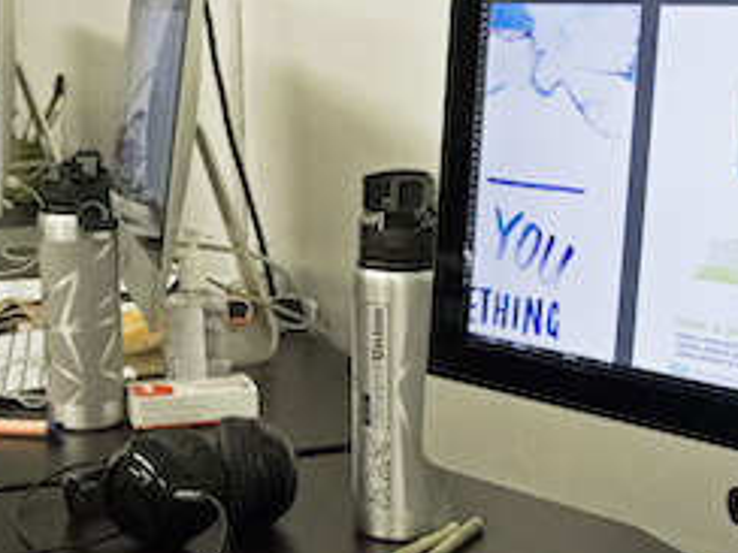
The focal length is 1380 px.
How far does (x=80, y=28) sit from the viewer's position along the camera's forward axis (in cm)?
269

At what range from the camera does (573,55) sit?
0.85 metres

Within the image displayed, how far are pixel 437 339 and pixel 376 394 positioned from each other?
0.08m

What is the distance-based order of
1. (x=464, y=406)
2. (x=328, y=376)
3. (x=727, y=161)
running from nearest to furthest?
(x=727, y=161) < (x=464, y=406) < (x=328, y=376)

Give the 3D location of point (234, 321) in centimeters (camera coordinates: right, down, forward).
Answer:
(-16, 5, 158)

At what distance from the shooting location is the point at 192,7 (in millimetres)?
1311

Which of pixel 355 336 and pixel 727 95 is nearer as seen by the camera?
pixel 727 95

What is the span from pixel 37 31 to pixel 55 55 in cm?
18

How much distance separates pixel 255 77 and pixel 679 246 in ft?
3.76

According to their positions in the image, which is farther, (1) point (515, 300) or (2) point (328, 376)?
(2) point (328, 376)

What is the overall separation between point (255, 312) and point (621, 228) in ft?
2.67

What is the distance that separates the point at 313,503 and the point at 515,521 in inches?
6.3

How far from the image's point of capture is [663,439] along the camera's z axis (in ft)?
2.65

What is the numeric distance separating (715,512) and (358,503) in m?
0.31

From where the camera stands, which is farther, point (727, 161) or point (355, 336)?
point (355, 336)

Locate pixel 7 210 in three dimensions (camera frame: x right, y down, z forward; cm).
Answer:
(-64, -12, 241)

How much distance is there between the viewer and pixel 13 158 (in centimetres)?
265

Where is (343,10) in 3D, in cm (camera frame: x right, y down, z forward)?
(-3, -30, 159)

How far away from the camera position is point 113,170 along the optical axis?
5.69ft

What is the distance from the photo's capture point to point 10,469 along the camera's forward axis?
1153 mm

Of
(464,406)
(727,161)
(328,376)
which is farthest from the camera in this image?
(328,376)

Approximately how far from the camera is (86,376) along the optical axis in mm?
1245

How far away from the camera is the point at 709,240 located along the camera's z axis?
0.78 metres
